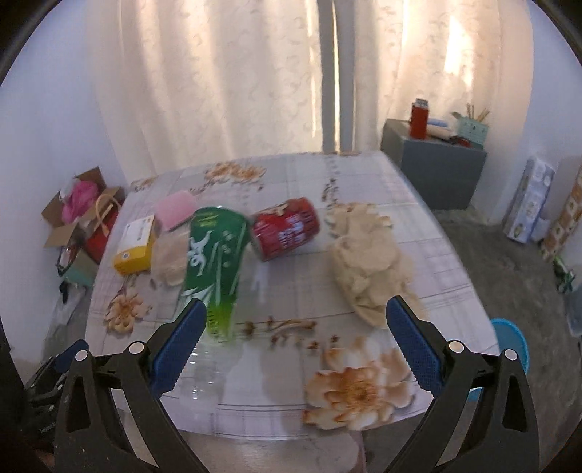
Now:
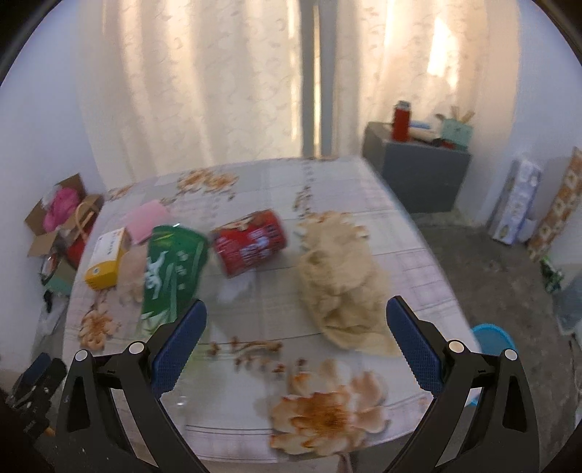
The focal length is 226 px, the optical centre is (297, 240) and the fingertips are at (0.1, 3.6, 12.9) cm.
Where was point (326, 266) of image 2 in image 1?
[356, 250]
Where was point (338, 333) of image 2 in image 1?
[368, 312]
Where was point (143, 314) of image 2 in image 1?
[185, 291]
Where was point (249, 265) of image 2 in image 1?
[285, 248]
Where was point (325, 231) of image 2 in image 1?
[353, 220]
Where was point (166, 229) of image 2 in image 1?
[209, 210]
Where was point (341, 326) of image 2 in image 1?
[371, 305]
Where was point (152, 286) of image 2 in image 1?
[196, 264]
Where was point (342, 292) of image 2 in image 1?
[372, 274]
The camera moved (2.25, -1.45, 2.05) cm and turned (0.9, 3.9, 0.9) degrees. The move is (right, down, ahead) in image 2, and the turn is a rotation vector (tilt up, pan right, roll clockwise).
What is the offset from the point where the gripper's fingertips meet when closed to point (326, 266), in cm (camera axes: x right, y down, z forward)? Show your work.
Match in image 1: (356, 250)
Lens distortion: too large to triangulate
Depth ≈ 26.2 cm
Right of the camera = (x - centre x) × depth / focal length = (326 - 297) × 26.2 / 226 = 3.4 cm
Down from the camera = (y - centre y) × depth / focal length = (266 - 240) × 26.2 / 226 = 3.0 cm
Offset = (right, down, depth) - fingertips = (3.4, 3.0, 26.2) - (0.1, 3.6, 12.9) = (3.3, -0.6, 13.3) cm
Would the fingertips close on that exact spot? no
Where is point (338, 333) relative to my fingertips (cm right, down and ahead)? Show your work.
Match in image 1: (368, 312)
Lens distortion: too large to triangulate
Depth ≈ 21.8 cm
Right of the camera ≈ 4.2 cm
Down from the camera ≈ 9.7 cm
Offset = (right, down, depth) - fingertips = (4.2, 9.7, 21.8) - (0.1, 3.6, 12.9) = (4.1, 6.1, 8.9) cm
Would the fingertips close on that exact spot? no
